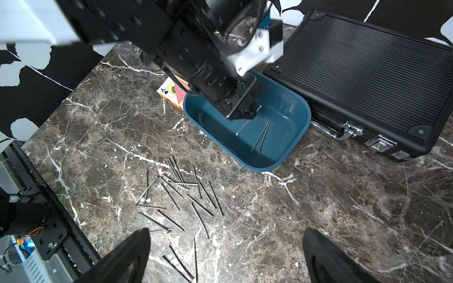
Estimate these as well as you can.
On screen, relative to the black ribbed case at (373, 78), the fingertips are lower.
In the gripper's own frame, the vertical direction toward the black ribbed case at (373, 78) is up.
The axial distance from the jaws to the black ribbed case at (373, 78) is 0.25 m.
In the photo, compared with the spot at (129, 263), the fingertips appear higher.
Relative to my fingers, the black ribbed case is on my right.
